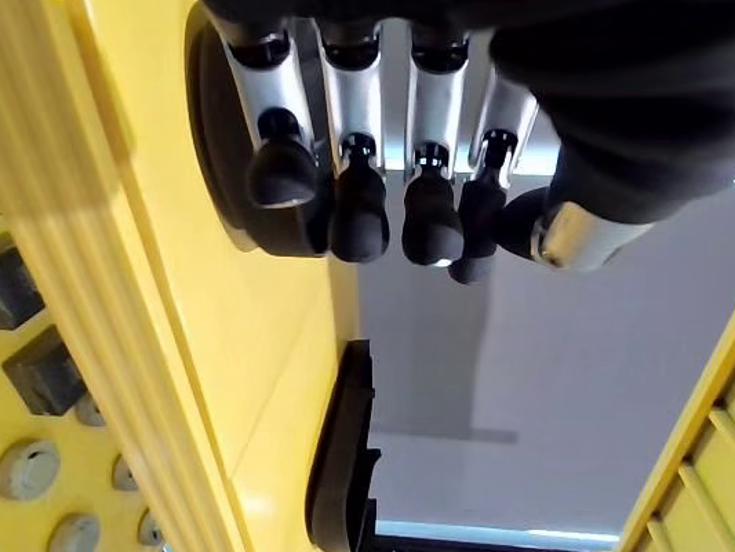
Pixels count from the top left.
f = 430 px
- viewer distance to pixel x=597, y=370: 95.5 centimeters
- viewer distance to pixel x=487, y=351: 96.5 centimeters
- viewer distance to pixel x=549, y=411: 102.1 centimeters
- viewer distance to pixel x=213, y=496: 23.8 centimeters
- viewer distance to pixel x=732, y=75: 4.7 centimeters
